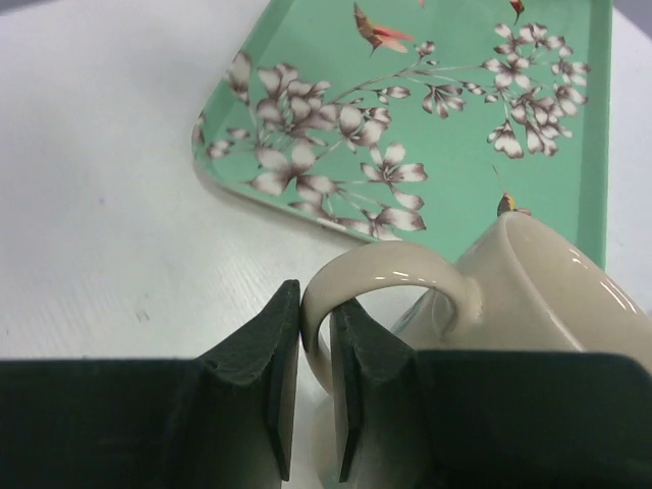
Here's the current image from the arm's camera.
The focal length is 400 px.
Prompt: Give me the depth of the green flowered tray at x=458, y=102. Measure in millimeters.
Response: About 341 mm

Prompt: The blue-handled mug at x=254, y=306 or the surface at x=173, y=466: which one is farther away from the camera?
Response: There isn't a blue-handled mug in this view.

